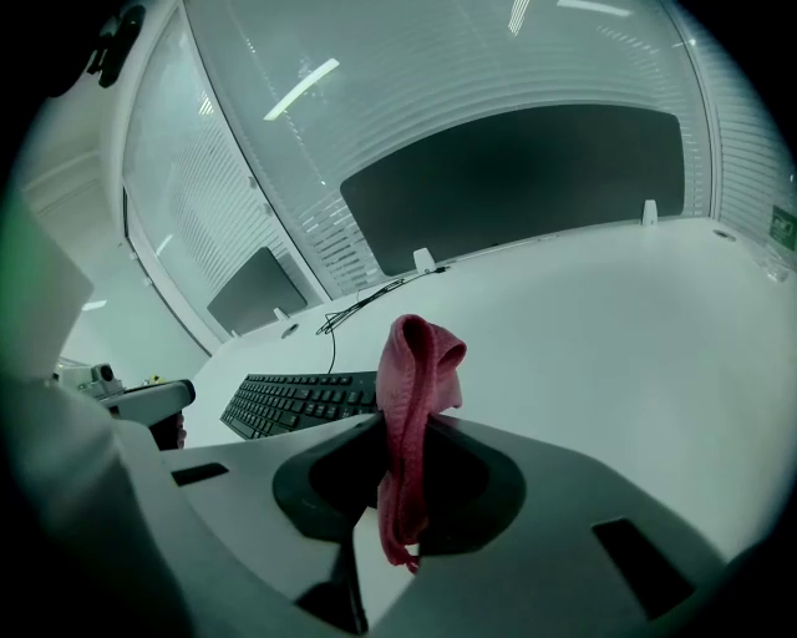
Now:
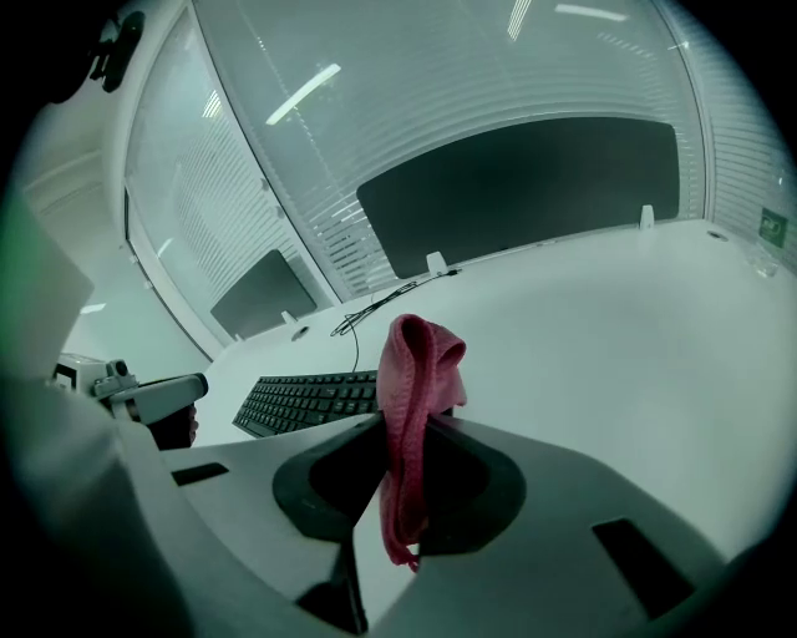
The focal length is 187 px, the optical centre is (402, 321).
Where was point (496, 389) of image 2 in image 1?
[467, 400]
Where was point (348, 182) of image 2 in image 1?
[334, 177]
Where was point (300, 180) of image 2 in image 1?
[288, 176]
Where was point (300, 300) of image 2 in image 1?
[291, 298]
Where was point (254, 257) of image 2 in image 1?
[246, 254]
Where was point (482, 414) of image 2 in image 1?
hidden
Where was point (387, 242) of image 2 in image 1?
[374, 239]
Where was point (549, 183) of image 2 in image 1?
[544, 174]
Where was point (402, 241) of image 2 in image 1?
[388, 237]
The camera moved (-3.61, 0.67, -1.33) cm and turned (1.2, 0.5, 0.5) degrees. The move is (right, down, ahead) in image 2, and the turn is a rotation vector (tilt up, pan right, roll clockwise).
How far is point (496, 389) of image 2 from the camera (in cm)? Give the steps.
Same point in image 1: (467, 400)
Lens distortion: too large to triangulate
Depth by eye: about 17.3 cm
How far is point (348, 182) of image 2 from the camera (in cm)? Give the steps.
Same point in image 1: (334, 177)
Lens distortion: too large to triangulate
Depth by eye: about 38.3 cm
